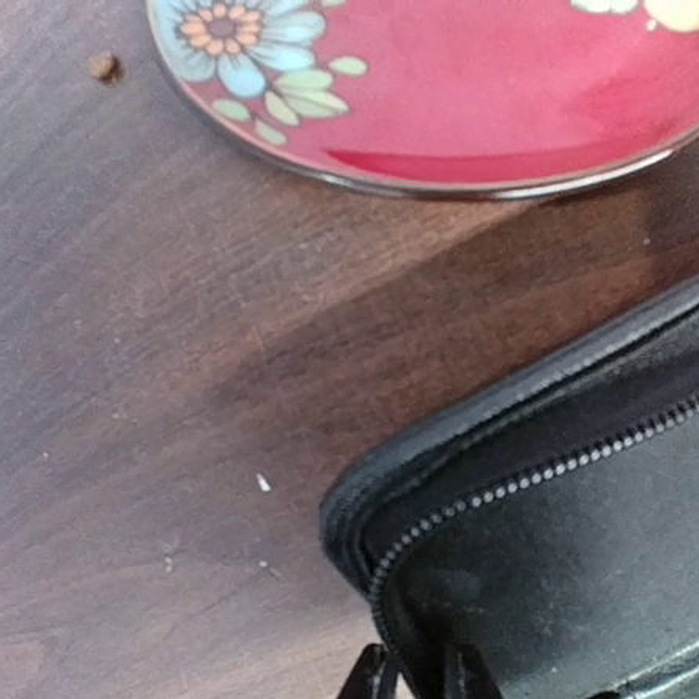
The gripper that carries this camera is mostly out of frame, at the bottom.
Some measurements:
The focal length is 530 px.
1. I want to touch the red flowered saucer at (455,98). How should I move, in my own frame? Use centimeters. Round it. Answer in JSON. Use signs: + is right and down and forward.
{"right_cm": 1, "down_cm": -10, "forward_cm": 6}
